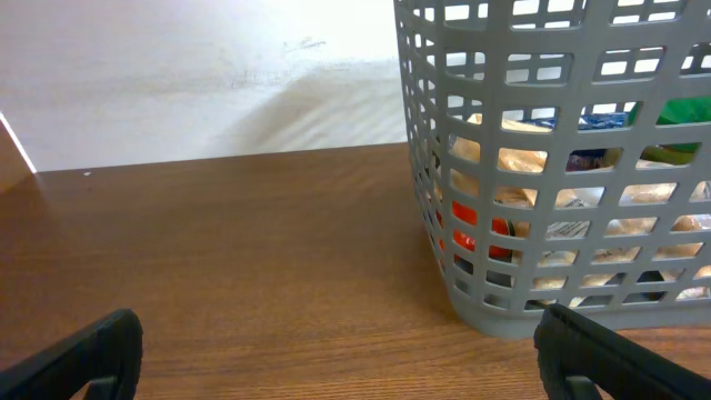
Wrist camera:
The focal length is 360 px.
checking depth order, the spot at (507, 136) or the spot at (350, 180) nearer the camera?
The spot at (507, 136).
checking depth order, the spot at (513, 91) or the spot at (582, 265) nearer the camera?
The spot at (513, 91).
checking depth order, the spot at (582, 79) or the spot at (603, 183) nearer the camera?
The spot at (582, 79).
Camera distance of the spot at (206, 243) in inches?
16.4 inches.
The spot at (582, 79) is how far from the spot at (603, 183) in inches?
2.5 inches.
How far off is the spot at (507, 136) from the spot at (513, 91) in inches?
0.9 inches.
